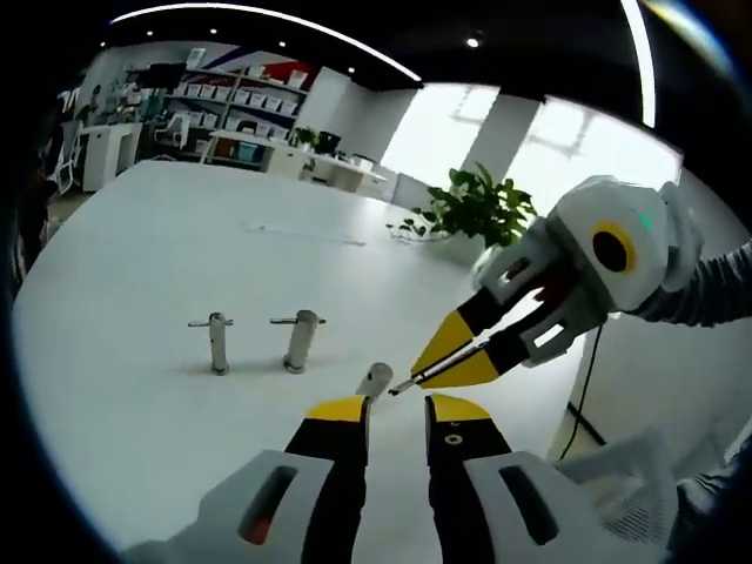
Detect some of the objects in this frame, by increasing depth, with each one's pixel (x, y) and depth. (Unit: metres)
- green potted plant: [477, 213], 0.757 m
- white desk: [284, 160], 2.291 m
- white storage bin: [272, 103], 3.342 m
- white storage bin: [262, 129], 3.560 m

